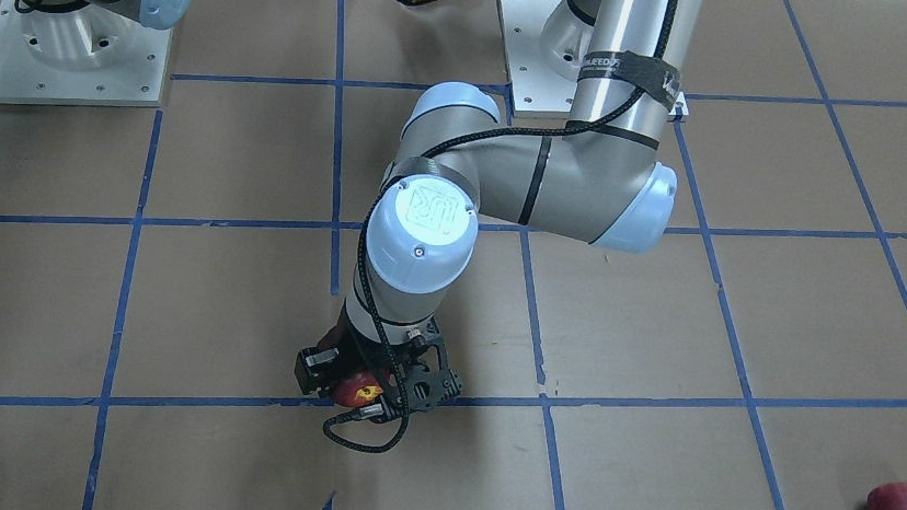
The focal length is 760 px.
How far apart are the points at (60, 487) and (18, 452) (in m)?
0.062
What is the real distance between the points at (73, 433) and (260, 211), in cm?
34.5
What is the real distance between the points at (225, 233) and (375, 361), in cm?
38.4
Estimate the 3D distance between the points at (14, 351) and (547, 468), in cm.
61.0
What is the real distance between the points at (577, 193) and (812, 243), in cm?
56.5
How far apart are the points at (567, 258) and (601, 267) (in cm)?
4.3
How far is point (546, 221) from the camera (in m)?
0.610
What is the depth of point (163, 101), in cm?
105.4
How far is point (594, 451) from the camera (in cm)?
83.8
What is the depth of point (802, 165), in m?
1.054
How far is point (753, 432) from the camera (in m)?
0.860
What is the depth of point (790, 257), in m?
0.983
